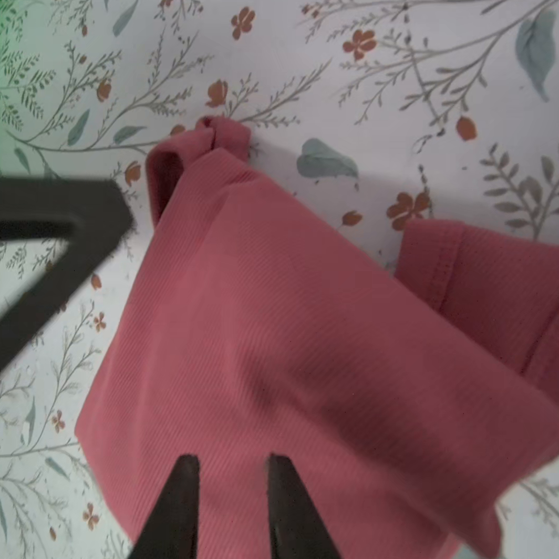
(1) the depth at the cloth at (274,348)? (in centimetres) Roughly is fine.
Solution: About 11 centimetres.
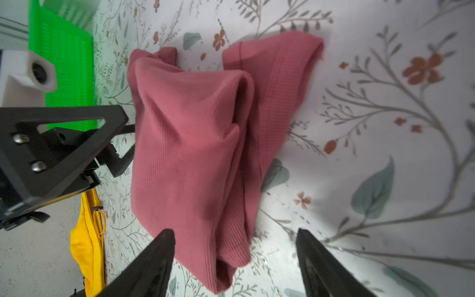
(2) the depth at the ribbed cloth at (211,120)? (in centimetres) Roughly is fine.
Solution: About 10 centimetres.
